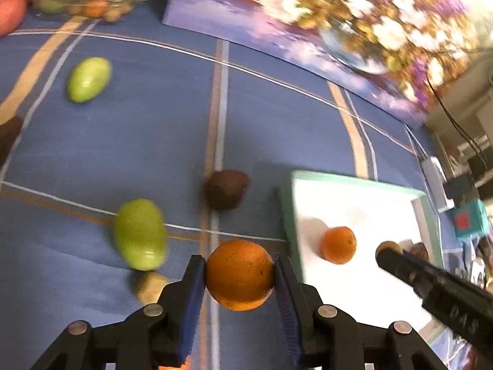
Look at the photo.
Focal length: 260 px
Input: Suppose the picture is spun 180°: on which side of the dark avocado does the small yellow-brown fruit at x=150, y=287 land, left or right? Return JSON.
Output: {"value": "right"}
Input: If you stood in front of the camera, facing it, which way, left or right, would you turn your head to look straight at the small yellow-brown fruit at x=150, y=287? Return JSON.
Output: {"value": "right"}
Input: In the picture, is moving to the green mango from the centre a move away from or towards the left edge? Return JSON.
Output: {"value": "towards"}
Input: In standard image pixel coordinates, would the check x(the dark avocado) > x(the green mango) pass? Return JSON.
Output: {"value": "yes"}
